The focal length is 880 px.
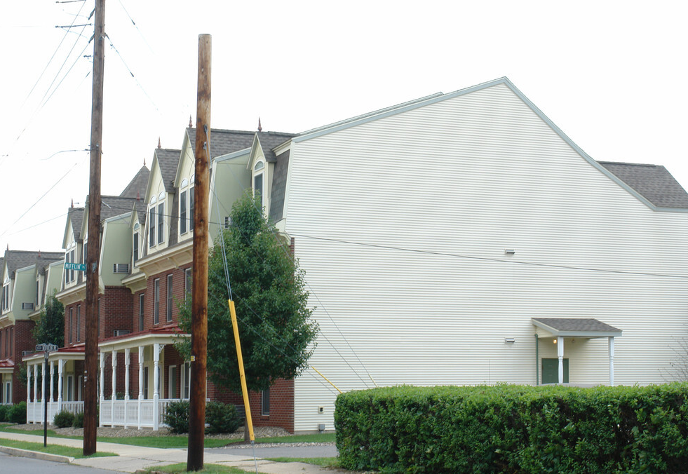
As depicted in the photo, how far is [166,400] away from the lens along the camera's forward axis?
103 feet

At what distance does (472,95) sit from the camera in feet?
107

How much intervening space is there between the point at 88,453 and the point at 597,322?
63.1ft

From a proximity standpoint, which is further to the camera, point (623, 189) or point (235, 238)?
point (623, 189)

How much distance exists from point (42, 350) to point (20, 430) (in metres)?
15.2

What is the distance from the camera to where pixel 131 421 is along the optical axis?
32967 mm

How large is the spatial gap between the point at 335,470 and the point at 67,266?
10.3 meters

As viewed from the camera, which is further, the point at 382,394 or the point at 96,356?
the point at 96,356

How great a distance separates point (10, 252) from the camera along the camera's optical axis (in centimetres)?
6514

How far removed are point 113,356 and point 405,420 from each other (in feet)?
73.3

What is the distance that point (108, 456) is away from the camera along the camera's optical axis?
2154cm

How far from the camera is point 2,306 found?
63902 mm

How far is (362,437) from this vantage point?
16.5 metres

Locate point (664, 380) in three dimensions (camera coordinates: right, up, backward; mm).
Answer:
(12095, -5415, -33588)

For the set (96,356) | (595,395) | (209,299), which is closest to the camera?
(595,395)

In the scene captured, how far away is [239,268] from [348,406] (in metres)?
9.67

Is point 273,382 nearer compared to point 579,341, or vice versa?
point 273,382

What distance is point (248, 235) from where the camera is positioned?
26.5 m

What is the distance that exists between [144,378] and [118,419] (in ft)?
15.9

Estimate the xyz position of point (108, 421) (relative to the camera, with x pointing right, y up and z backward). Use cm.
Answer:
(-947, -742, -3512)

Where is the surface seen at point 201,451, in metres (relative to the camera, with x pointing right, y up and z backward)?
(-2.72, -4.11, -16.77)

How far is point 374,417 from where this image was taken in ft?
53.5

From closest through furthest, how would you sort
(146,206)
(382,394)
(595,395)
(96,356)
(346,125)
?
(595,395)
(382,394)
(96,356)
(346,125)
(146,206)
